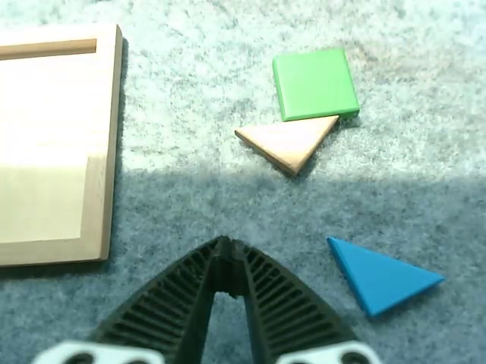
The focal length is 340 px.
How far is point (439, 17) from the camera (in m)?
0.182
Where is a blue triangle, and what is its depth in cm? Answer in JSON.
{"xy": [380, 277], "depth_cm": 13.8}
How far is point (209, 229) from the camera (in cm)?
15.4
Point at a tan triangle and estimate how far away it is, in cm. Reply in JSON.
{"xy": [292, 143], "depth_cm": 15.4}
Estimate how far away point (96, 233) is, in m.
0.146
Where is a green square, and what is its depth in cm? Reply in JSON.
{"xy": [315, 84], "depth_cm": 16.2}
